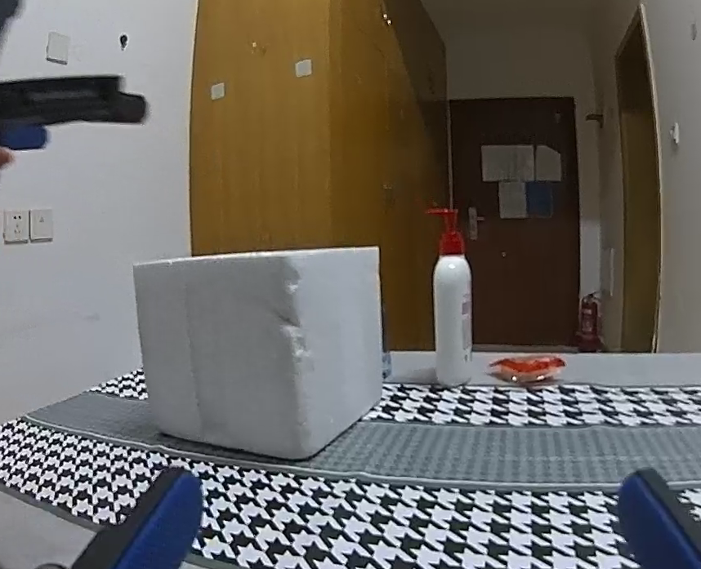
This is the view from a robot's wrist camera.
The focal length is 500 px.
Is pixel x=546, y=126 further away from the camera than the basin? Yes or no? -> not in this picture
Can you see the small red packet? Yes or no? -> yes
